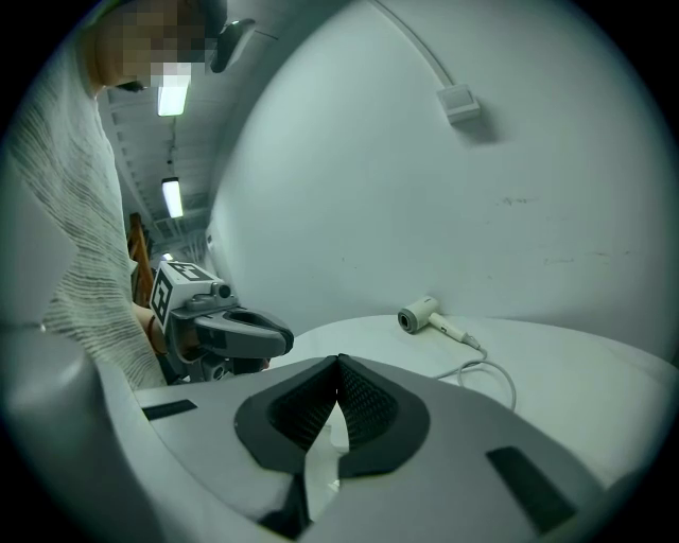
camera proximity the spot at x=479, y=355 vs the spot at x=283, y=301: The spot at x=479, y=355
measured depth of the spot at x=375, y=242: 0.534 metres
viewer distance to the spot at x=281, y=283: 1.087 metres
